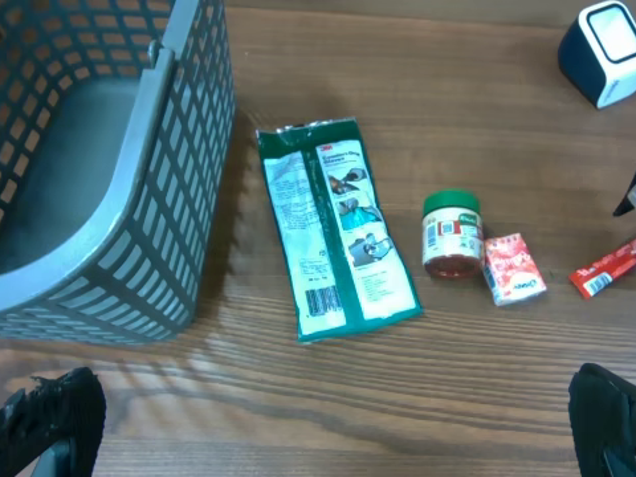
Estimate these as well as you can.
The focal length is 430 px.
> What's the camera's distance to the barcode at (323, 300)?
47.3 cm
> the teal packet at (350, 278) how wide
12.3 cm
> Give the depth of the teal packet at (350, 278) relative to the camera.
48.5 cm
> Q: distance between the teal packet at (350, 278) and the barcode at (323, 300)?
3.9 cm
